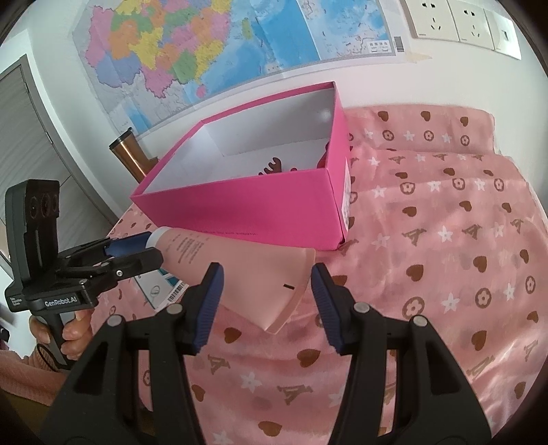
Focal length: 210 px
(1) Please report how much more distance separates the camera from the surface at 116,220 than from the surface at 400,131. Use centimeters. Roughly is fine. Leave out the unit.
Solution: 100
(2) Identify the one closer to the camera: the bed near 445,240 or the surface at 193,89.
Solution: bed near 445,240
(3) Which of these is closer to the viewer: the surface at 196,140 or the surface at 387,274?
Solution: surface at 387,274
(4) How far does the camera sit from the surface at 388,250? Use centimeters. Roughly is fine. Leave out the unit.
Solution: 18
(5) From where this photo was taken, how far away is the surface at 294,152? Use centimeters. Roughly is fine. Leave out the unit.
Solution: 37
(6) In the actual world, the surface at 388,250 is how far from the bed near 445,240? Use centimeters. Roughly is fine. Leave out the unit.
Solution: 7
